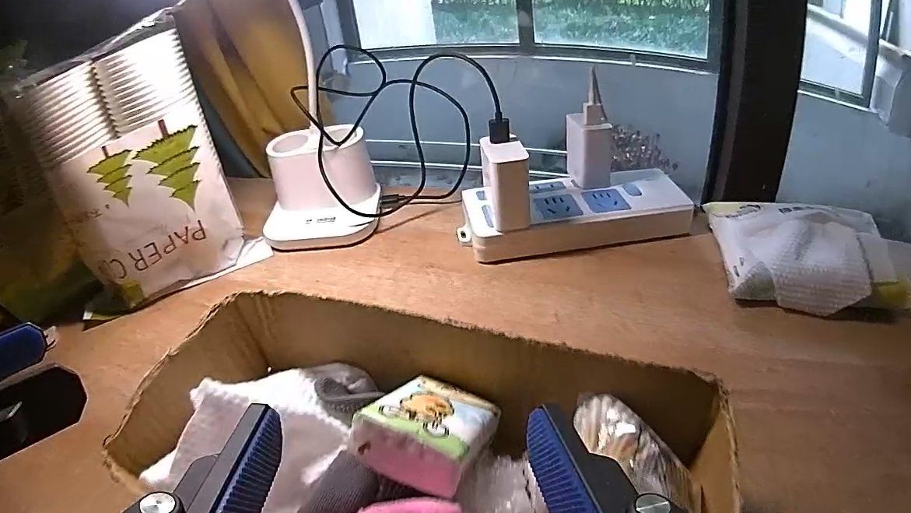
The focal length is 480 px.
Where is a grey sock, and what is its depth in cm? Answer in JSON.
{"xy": [336, 487], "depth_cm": 18.8}
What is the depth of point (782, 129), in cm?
34.2
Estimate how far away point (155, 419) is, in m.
0.217
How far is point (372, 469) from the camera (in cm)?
18.6
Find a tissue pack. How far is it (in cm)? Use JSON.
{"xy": [425, 433], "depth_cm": 17.8}
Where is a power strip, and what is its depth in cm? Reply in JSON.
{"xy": [577, 223], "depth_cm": 34.3}
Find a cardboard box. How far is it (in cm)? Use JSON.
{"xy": [457, 339], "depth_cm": 22.0}
